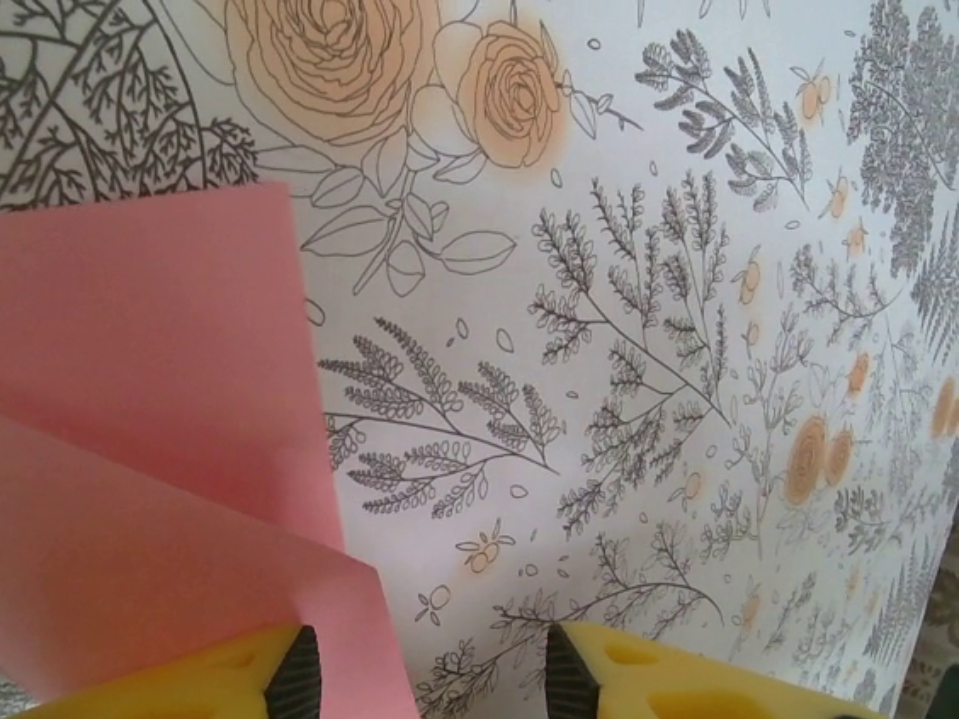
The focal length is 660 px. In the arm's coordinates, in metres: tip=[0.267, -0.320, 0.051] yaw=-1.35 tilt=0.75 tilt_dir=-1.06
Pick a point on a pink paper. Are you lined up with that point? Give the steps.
Pink paper: pixel (136, 330)
Spot straight below the gripper: (329, 583)
Offset right in the image ≈ -0.024 m
Offset up in the image ≈ 0.044 m
Image right, in the arm's axes = (cos(yaw), sin(yaw)) = (cos(-1.35), sin(-1.35)) = (0.219, -0.976)
Image up, in the arm's axes = (-sin(yaw), cos(yaw)) = (0.976, 0.219)
Move = offset right × image right + offset up × image up = -0.024 × (0.219, -0.976) + 0.044 × (0.976, 0.219) = (0.038, 0.033) m
Goal = tip + move = (0.267, -0.320) + (0.038, 0.033) = (0.305, -0.287) m
Distance to move = √(0.038² + 0.033²) = 0.050 m
Lined up (within 0.02 m)? 0.050 ≥ 0.02, so no
